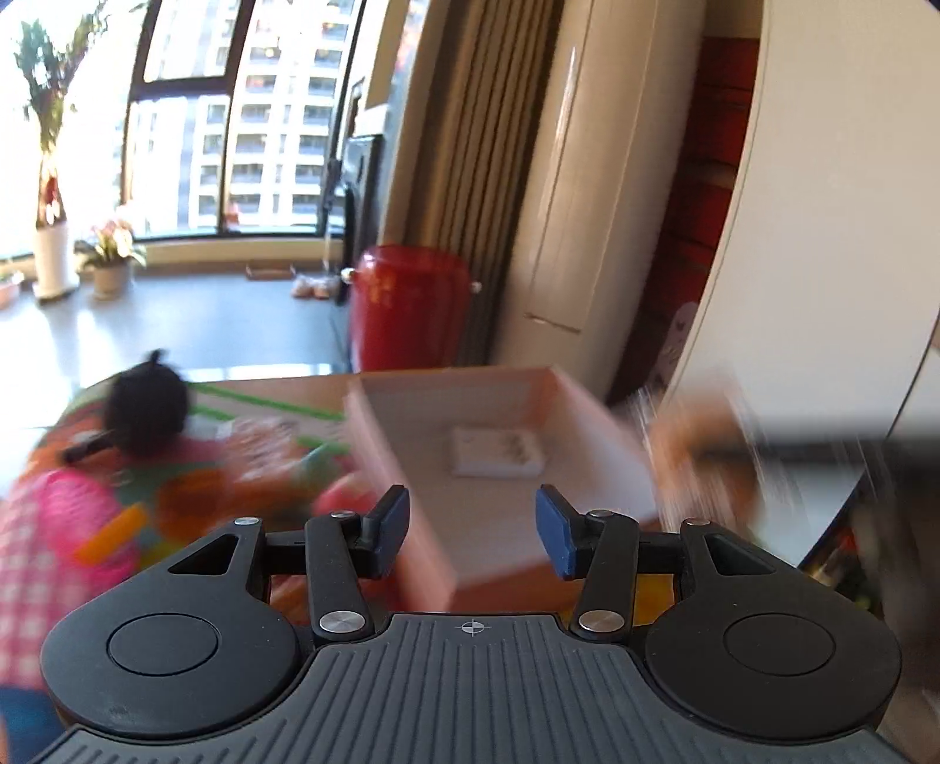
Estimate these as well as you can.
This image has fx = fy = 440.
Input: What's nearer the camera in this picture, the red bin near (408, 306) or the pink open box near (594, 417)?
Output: the pink open box
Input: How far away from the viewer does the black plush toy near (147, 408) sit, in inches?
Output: 10.4 in
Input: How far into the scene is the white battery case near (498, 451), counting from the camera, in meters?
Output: 0.362 m
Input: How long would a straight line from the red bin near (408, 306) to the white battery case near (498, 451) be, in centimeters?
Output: 57.1 cm
